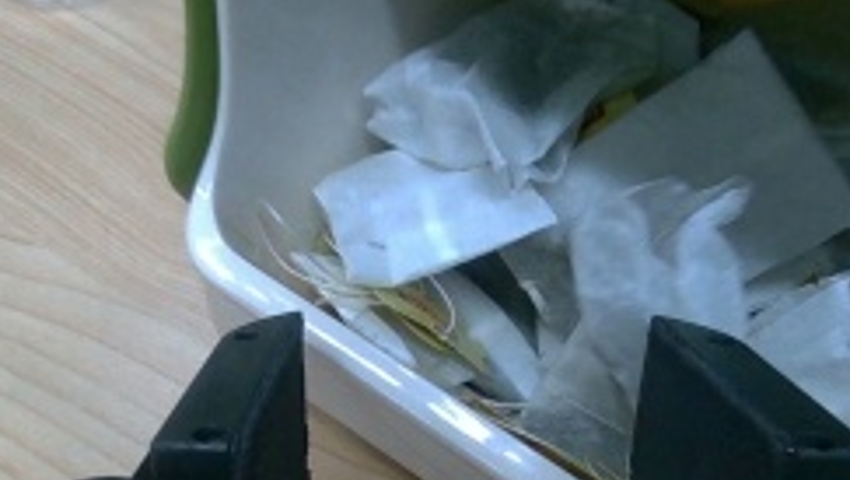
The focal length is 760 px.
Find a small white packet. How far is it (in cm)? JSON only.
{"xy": [418, 215], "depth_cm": 13.8}
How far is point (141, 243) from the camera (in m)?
0.20
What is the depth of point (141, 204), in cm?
21.2
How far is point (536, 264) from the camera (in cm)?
14.7
